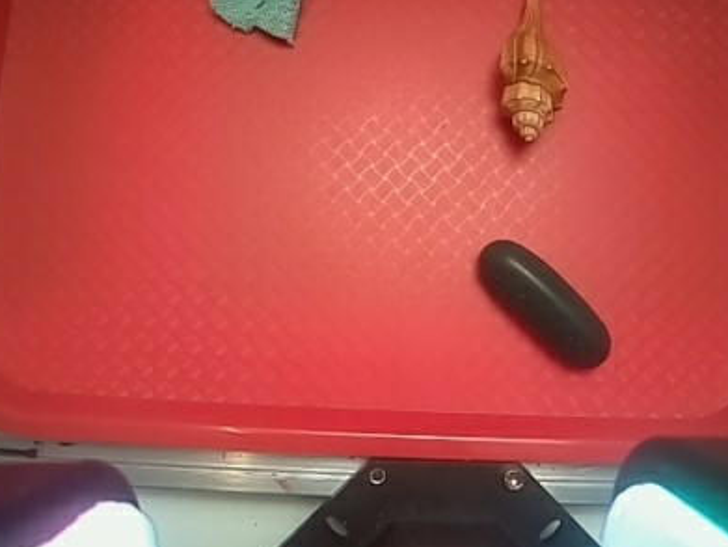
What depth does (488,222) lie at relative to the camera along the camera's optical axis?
29.1 centimetres

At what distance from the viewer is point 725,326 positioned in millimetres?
286

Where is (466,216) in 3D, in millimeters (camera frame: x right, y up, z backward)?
(48, 27, -291)

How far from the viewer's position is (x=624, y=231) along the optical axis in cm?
28.9

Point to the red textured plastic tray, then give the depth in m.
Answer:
(352, 430), 0.273 m

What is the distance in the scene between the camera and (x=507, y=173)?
11.51 inches

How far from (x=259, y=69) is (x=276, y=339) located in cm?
13.1

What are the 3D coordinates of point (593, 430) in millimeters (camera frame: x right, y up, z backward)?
(103, -71, -274)

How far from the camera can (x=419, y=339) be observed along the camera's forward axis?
0.286 meters

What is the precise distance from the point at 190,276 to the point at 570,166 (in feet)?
0.616

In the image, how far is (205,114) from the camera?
29.5 centimetres

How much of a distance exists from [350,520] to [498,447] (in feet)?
0.238

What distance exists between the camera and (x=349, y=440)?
27.2cm

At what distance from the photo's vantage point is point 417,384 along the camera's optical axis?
28.5 cm

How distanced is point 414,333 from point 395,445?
2.02 inches
